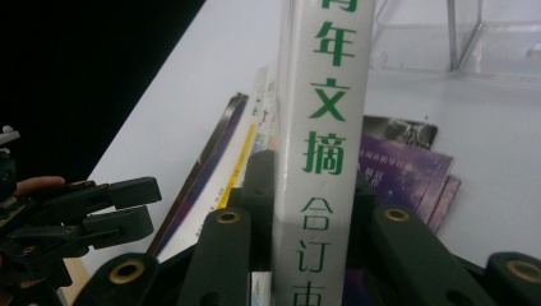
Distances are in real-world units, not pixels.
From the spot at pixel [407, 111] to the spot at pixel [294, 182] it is 173 millimetres.
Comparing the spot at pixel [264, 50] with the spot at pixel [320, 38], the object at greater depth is the spot at pixel [264, 50].
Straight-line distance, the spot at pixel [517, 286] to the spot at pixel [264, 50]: 323 millimetres.
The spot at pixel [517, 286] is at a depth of 53 millimetres.
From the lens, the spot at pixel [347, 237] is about 68 millimetres away.
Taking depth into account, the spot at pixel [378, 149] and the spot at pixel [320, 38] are 142 millimetres apart.
